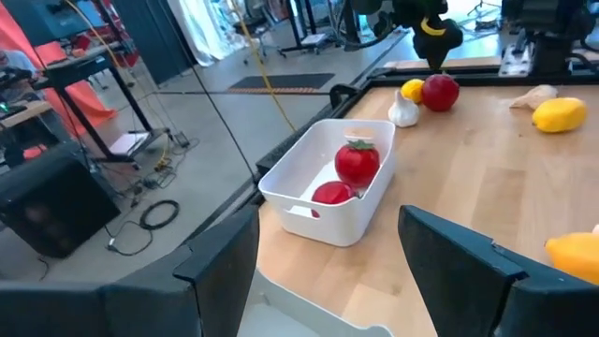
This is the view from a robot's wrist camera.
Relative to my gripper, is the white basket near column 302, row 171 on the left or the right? The white basket near column 302, row 171? left.
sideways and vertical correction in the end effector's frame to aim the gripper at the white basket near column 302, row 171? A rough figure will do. Move the gripper 1 centimetre left and 11 centimetres down.
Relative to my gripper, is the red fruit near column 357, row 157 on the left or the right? The red fruit near column 357, row 157? right.
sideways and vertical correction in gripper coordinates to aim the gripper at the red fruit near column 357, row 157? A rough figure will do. The alignment correction needed for the red fruit near column 357, row 157 in gripper coordinates is 6 centimetres right and 7 centimetres down.
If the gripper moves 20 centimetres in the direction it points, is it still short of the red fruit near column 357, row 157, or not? yep
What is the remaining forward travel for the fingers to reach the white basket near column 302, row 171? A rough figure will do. 37 centimetres forward.
